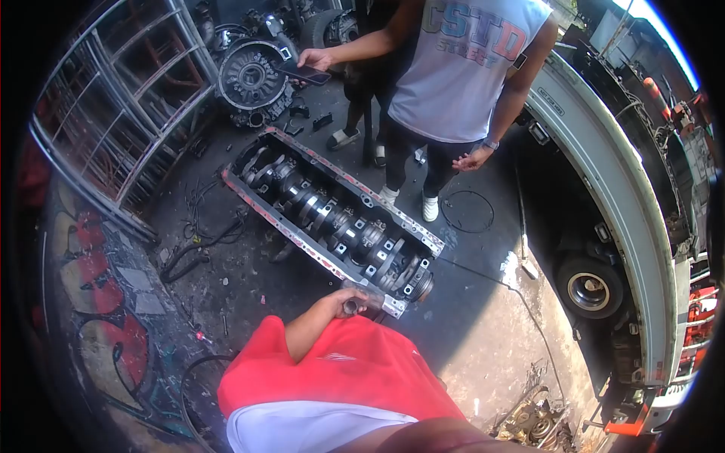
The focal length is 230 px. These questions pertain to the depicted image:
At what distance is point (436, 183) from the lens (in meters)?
1.232

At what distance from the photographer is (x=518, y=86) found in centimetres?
49.1

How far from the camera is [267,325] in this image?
1.139 feet

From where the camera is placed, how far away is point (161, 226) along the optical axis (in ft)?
4.143

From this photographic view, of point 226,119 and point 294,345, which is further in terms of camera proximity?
point 226,119

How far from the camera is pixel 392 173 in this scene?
1409mm

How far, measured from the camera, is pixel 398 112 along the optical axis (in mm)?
776

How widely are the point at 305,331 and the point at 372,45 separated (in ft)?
2.661

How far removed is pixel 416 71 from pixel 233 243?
1383mm

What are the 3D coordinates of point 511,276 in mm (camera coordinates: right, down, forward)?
(1069, 356, 1485)

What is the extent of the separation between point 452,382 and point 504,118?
1554 mm

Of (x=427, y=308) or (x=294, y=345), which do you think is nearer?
(x=294, y=345)

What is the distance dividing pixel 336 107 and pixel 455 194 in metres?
1.173

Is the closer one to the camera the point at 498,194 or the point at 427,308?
the point at 427,308

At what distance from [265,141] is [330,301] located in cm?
87.4

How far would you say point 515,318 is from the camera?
1403 mm

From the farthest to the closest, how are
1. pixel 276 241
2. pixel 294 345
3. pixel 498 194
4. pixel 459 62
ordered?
pixel 498 194, pixel 276 241, pixel 459 62, pixel 294 345

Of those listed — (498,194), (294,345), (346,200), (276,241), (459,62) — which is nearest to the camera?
(294,345)

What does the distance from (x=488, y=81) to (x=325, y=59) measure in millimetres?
464

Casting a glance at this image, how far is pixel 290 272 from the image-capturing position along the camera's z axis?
1.333m

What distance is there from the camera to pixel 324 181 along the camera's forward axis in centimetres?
105.3

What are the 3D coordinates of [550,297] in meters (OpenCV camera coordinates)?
(1.552, 0.583, 1.471)

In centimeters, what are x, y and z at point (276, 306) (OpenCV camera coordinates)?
(-55.3, 46.4, 126.1)
